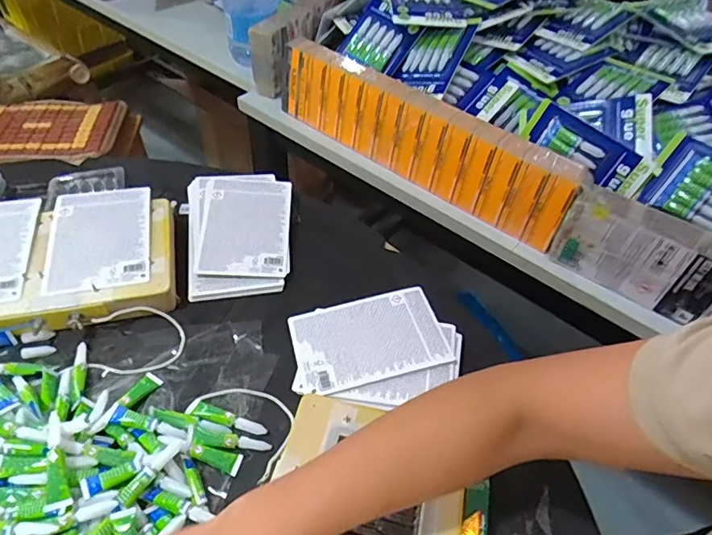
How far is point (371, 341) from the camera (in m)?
0.566
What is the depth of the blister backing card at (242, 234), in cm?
66.9
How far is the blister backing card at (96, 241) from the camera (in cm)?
61.5
